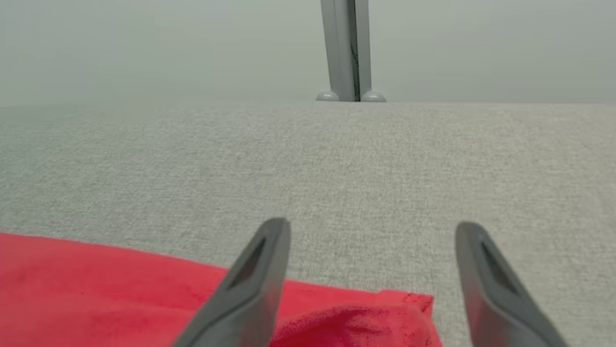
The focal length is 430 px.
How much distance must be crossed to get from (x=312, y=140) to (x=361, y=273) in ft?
0.437

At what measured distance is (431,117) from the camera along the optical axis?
1.062 ft

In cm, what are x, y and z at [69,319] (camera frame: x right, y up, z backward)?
(-8.8, -5.4, -16.7)

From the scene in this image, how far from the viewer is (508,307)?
0.240 ft

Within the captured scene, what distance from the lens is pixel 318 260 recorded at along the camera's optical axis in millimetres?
196

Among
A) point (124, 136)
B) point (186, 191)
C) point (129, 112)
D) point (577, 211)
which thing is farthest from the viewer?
point (129, 112)

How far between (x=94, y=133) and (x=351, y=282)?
254mm

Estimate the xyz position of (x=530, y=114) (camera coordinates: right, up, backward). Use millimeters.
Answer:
(172, 47, -314)

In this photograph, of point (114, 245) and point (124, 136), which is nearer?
point (114, 245)

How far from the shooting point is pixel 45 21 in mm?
726

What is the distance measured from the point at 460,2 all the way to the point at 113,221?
495mm

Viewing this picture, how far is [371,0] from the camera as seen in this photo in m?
0.580

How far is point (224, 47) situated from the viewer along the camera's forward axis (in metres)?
0.674

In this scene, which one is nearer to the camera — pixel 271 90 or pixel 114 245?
pixel 114 245

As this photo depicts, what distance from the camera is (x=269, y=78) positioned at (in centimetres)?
68.3

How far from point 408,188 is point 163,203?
13.5 cm

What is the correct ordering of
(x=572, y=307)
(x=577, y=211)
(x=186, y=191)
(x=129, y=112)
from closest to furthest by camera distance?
(x=572, y=307) < (x=577, y=211) < (x=186, y=191) < (x=129, y=112)

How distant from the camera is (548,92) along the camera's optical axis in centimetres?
57.5

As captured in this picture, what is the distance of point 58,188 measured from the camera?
10.91 inches

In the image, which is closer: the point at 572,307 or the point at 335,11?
the point at 572,307

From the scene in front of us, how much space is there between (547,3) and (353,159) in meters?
0.425

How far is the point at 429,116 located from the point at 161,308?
23.7 centimetres

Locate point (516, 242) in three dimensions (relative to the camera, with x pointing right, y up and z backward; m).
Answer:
(0.099, -0.032, -0.190)
